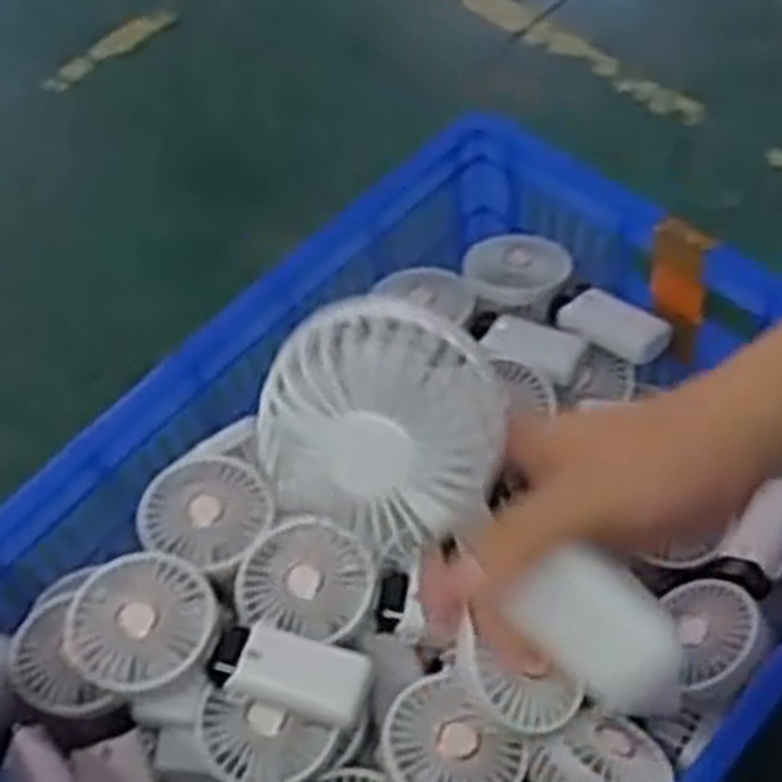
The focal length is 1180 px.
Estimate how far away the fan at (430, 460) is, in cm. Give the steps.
Edges: (260, 391), (683, 655)
Real size ≈ 18.5 cm
Size in pixels = √((683 − 260)² + (655 − 391)²) = 499 px
Distance = focal length × real size ÷ size in pixels = 1180 × 18.5 ÷ 499 = 43.7 cm
